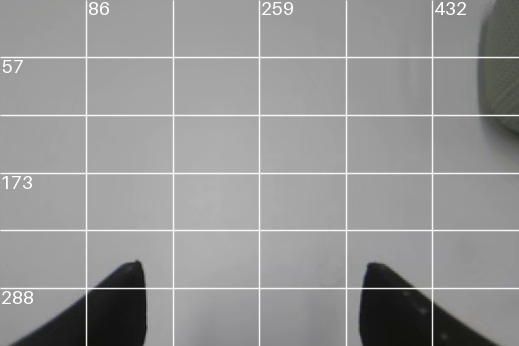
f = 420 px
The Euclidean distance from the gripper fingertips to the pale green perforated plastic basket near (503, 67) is 31.4 centimeters.
